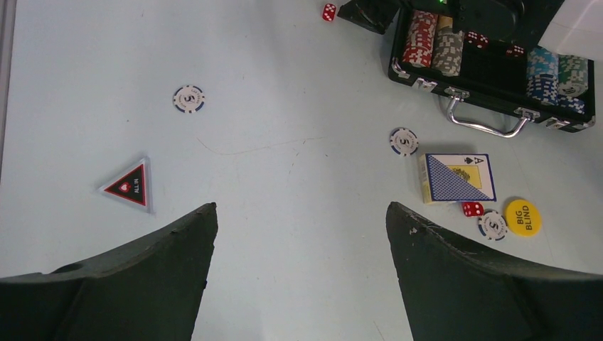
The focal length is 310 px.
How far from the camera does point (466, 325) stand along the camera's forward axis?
7.6 centimetres

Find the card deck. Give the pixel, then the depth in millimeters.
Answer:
(456, 177), 397 millimeters

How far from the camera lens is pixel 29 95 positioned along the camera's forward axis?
389mm

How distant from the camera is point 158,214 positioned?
36.7 centimetres

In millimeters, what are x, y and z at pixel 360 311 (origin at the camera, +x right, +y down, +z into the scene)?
(68, 167, 361)

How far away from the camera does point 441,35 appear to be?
0.433 metres

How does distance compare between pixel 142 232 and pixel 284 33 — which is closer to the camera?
pixel 142 232

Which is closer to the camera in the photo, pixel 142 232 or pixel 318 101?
pixel 142 232

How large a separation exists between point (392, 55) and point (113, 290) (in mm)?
446

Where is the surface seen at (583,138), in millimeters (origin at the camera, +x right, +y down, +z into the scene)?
(423, -49, 459)

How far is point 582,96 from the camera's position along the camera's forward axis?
44.6cm

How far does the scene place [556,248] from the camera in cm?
40.8

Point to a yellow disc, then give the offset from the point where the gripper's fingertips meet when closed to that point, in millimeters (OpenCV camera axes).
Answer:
(523, 217), offset (298, 43, 261)

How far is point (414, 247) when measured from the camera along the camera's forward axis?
111mm

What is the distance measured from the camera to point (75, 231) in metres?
0.352

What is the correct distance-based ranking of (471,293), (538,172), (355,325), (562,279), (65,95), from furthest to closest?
(538,172), (65,95), (355,325), (471,293), (562,279)

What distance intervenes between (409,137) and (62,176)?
0.447 meters

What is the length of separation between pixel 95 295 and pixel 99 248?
35.0 cm

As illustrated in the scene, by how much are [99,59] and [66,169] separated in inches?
6.18
